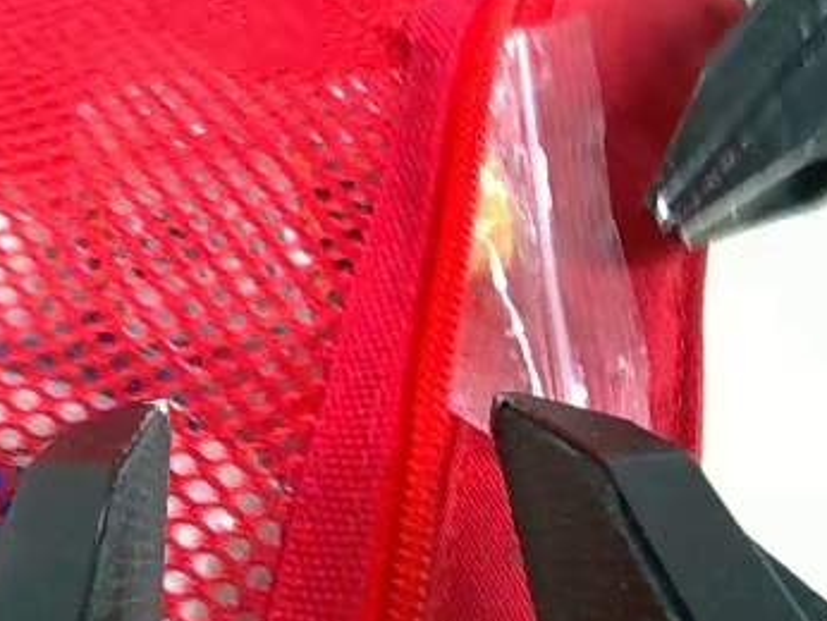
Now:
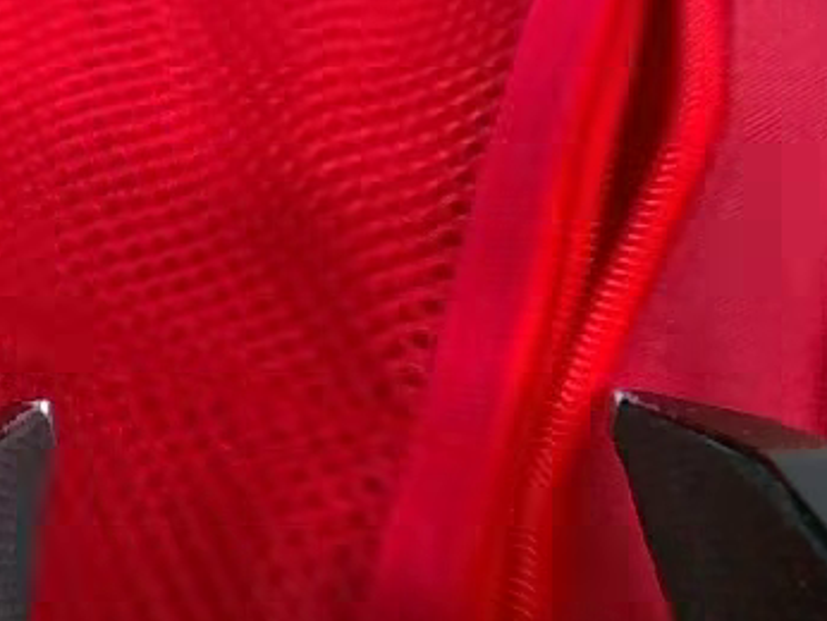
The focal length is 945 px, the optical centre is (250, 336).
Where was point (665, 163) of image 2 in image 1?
out of view
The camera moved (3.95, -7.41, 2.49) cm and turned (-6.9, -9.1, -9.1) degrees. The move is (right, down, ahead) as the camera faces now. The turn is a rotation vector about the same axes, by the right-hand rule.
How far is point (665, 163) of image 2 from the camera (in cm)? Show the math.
Match in image 1: out of view, so can't triangulate
Depth ≈ 11.3 cm
